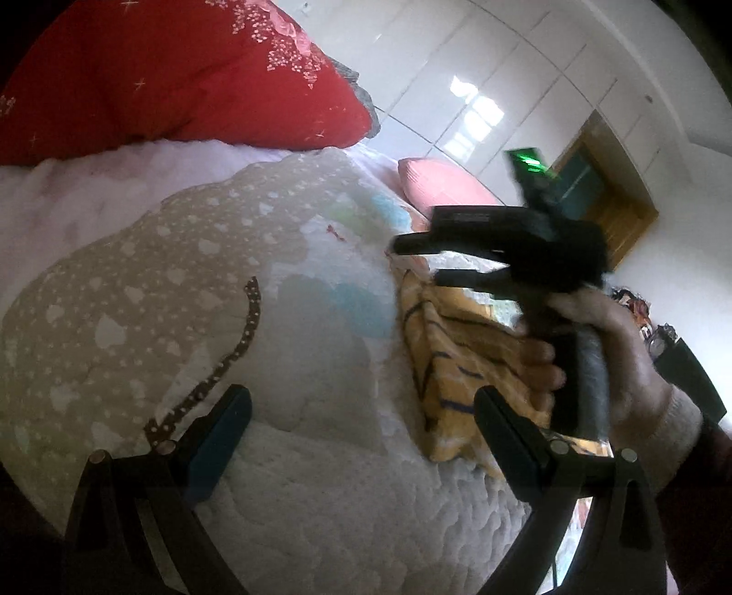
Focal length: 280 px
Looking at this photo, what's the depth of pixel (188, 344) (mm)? 106 millimeters
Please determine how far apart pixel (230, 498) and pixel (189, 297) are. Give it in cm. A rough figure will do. 10 centimeters
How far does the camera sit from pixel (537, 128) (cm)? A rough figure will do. 148 centimeters
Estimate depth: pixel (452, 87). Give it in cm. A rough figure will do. 143 centimeters
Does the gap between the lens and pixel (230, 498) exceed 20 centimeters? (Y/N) N
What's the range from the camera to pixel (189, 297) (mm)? 123 millimeters
